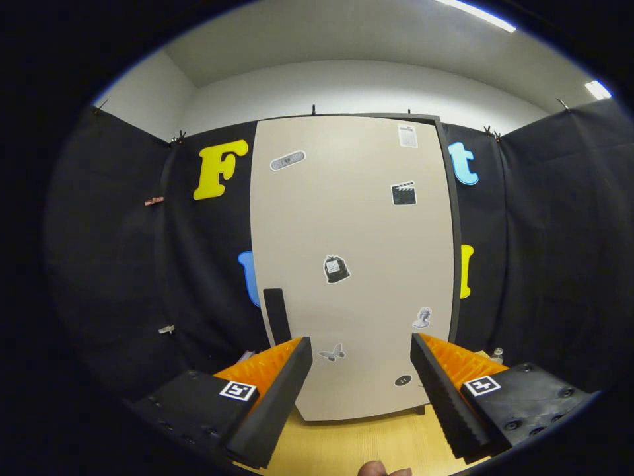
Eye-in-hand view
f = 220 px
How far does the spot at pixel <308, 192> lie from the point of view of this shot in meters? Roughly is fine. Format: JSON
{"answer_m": 0.32}
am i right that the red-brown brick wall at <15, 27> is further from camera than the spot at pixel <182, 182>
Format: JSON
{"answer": null}
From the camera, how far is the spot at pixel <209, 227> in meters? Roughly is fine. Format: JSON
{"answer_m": 0.88}
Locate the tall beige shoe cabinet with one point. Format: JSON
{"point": [354, 264]}
